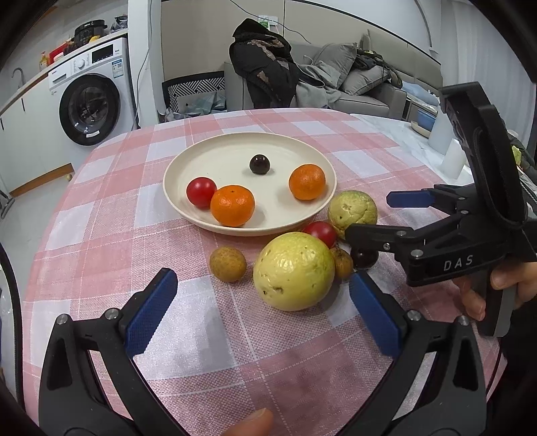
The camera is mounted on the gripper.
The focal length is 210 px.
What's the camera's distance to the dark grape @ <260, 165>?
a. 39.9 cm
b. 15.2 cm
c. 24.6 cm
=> c.
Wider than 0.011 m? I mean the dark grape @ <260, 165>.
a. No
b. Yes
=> b.
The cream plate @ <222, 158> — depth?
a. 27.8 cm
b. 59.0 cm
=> a.
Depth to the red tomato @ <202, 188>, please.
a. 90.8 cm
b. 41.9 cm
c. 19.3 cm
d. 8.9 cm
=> c.
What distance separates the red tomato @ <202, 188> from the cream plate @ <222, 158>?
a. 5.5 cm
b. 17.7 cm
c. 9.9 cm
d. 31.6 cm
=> c.
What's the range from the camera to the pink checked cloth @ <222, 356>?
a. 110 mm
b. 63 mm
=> a.
